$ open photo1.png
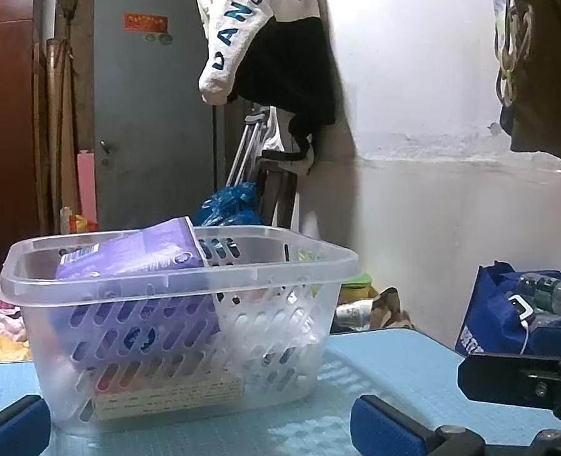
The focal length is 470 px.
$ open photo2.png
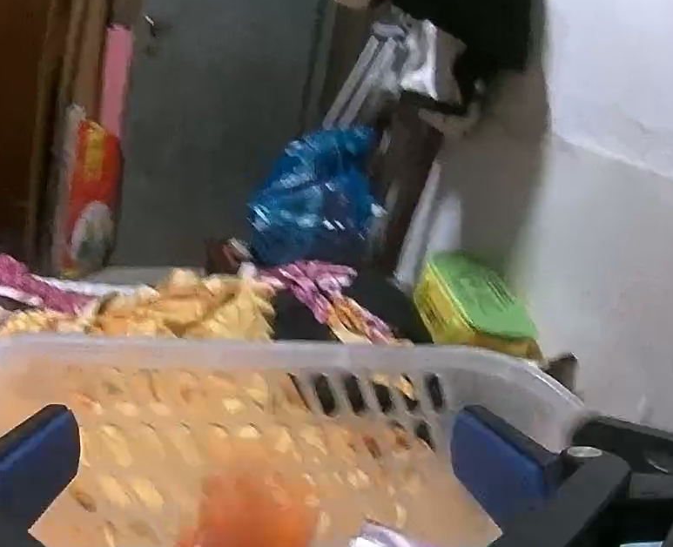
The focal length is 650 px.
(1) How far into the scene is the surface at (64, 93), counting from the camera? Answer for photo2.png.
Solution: 7.4 feet
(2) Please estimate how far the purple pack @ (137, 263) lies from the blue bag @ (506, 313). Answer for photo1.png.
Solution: 2.2 feet
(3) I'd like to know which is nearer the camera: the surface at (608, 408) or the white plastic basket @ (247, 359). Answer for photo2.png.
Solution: The white plastic basket @ (247, 359)
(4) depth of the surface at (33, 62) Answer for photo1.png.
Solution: 7.0 feet
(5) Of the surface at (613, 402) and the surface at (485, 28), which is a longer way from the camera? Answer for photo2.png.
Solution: The surface at (485, 28)
